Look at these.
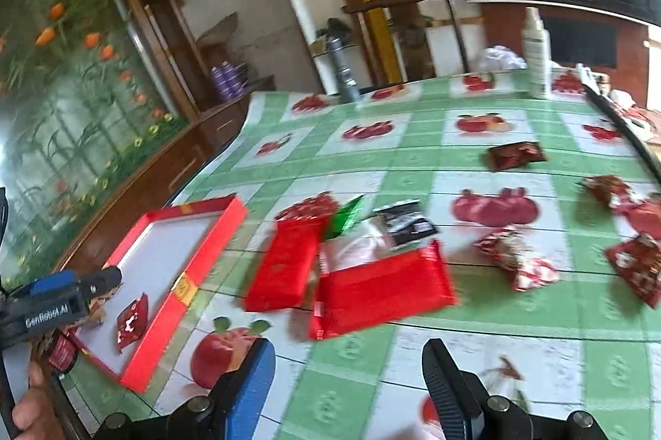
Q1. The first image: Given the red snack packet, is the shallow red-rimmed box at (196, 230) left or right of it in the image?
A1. left

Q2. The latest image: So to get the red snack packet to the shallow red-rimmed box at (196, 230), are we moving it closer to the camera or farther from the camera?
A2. farther

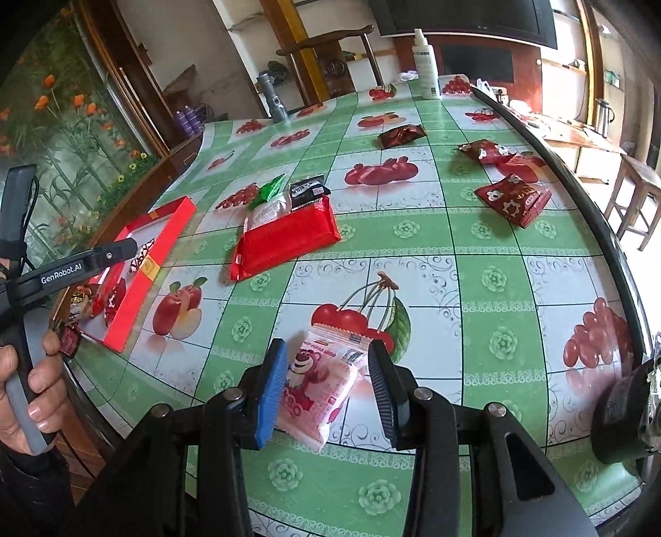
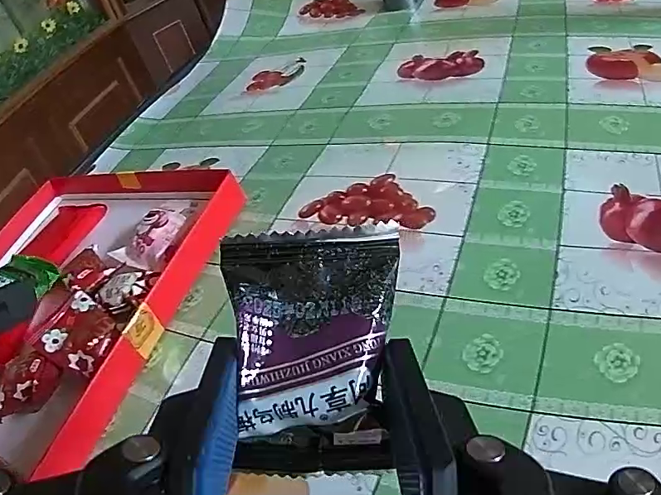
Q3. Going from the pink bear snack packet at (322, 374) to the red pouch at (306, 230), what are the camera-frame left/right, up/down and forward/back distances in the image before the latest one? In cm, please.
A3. left by 1.6, up by 9.7, forward by 9.3

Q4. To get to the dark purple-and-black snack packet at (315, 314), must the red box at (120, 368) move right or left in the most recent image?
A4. right

